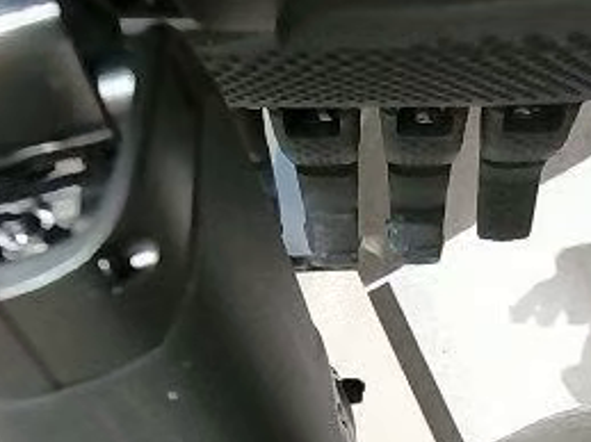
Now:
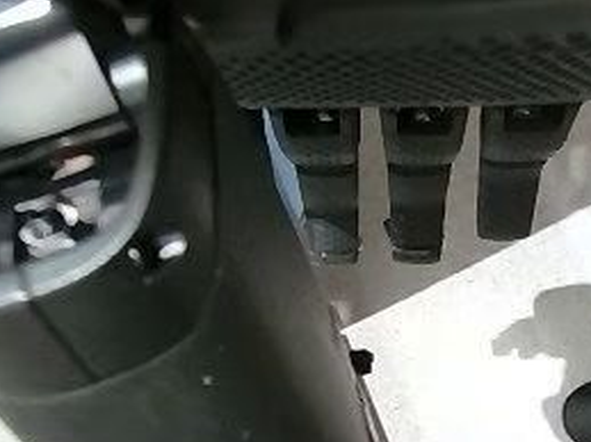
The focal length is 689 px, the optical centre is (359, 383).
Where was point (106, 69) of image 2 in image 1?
on the gripper
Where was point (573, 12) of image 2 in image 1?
on the gripper
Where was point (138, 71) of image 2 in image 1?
on the gripper
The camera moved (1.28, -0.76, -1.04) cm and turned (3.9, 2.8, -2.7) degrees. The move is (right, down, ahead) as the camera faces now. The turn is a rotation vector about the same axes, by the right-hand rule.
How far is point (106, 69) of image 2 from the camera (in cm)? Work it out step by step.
In image 1: it moves with the camera, so can't triangulate
Estimated depth ≈ 4.6 cm
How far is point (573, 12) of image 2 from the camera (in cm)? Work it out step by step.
In image 1: it moves with the camera, so can't triangulate
Estimated depth ≈ 5.4 cm
